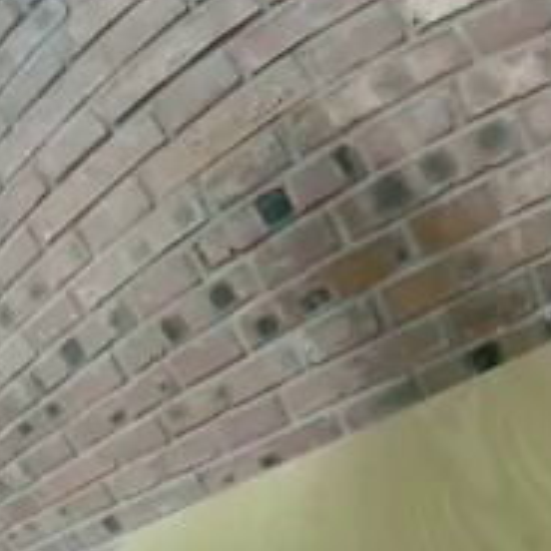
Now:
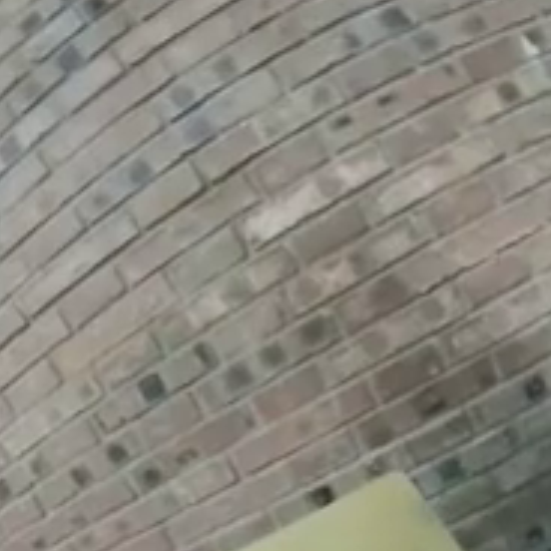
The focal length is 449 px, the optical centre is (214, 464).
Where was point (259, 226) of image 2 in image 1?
[420, 4]
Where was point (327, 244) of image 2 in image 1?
[508, 34]
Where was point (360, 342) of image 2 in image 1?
[548, 159]
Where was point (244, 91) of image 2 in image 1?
out of view
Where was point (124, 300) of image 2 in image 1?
[239, 93]
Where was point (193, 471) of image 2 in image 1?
[322, 318]
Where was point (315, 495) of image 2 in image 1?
[477, 356]
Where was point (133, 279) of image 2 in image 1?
[252, 67]
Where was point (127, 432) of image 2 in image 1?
[237, 267]
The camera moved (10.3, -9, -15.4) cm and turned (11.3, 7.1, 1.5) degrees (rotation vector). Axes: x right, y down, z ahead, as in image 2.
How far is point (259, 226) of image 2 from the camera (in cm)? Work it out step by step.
In image 1: (420, 4)
Lens distortion: too large to triangulate
Depth by eye ≈ 62.1 cm
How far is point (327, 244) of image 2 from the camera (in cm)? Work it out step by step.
In image 1: (508, 34)
Lens distortion: too large to triangulate
Depth by eye ≈ 61.4 cm
